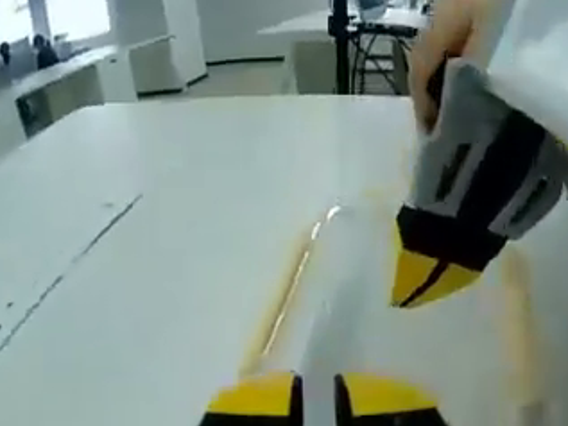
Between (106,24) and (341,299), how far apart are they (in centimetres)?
435.2

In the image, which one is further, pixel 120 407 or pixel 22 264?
pixel 22 264

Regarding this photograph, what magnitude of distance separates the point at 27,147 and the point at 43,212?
0.27 meters

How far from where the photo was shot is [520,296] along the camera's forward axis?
0.811 feet

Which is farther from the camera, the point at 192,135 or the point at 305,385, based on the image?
the point at 192,135

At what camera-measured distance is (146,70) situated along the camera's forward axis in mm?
3542

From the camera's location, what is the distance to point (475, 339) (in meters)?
0.22

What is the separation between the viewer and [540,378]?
0.18m

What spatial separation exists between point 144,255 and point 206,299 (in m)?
0.08

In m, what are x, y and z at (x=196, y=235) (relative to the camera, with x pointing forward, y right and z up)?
(0.329, -0.078, -0.020)

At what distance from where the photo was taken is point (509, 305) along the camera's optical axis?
9.49 inches

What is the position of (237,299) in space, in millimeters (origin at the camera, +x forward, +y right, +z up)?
(265, -34, -62)

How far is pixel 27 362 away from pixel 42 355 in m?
0.01

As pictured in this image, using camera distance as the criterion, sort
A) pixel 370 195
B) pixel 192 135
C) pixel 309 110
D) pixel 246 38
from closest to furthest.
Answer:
pixel 370 195, pixel 192 135, pixel 309 110, pixel 246 38

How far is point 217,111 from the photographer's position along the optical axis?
2.053 feet

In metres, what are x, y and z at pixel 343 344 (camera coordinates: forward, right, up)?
(0.228, 0.036, -0.084)

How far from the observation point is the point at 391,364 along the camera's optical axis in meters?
0.21

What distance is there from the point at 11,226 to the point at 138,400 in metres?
0.28

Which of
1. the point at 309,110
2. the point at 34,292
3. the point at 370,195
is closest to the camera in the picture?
the point at 34,292

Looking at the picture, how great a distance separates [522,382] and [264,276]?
199mm

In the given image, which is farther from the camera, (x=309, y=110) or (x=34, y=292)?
(x=309, y=110)

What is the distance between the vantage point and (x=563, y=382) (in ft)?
0.58

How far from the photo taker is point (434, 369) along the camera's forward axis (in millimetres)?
205
